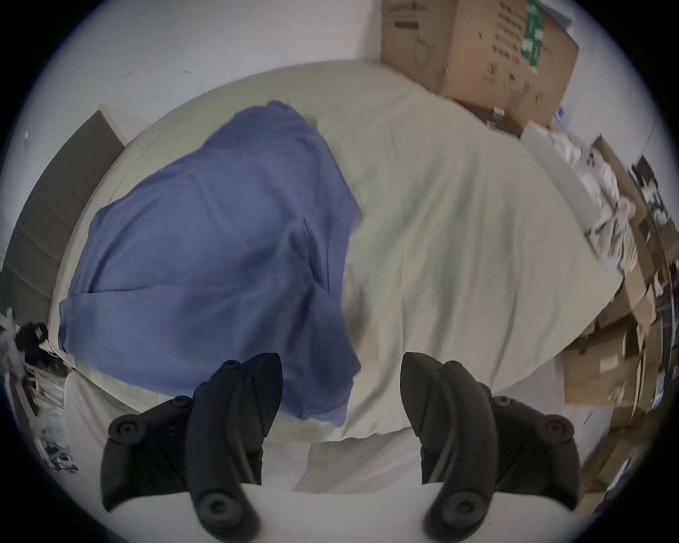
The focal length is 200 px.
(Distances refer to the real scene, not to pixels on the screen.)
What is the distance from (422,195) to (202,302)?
271 mm

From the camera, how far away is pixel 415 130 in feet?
0.85

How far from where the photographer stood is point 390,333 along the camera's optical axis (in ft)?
0.49

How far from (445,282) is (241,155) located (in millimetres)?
297

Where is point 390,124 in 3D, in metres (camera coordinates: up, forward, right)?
(0.240, 0.264, 0.084)

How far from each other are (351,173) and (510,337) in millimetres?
245

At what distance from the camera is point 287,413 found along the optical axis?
12.4 cm

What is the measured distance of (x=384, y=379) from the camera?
0.14 m

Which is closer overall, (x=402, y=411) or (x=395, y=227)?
(x=402, y=411)

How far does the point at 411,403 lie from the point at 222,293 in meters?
0.20

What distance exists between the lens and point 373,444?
121 millimetres

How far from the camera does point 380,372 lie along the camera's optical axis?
0.457ft

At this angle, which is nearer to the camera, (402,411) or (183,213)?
(402,411)

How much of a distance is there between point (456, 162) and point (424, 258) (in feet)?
0.59

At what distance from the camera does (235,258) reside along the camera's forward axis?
0.20 m

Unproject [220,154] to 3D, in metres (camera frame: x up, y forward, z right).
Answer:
(0.180, 0.239, -0.181)

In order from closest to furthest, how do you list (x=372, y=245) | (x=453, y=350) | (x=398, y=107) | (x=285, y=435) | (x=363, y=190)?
(x=285, y=435) < (x=453, y=350) < (x=372, y=245) < (x=363, y=190) < (x=398, y=107)

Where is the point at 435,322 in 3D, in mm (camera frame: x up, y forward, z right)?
(-42, 151, 80)

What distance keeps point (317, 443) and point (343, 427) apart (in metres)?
0.03

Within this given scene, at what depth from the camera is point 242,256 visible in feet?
0.66

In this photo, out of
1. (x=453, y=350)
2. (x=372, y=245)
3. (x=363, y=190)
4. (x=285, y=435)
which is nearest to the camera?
(x=285, y=435)

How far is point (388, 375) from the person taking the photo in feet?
0.45

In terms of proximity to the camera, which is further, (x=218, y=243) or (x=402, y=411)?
(x=218, y=243)
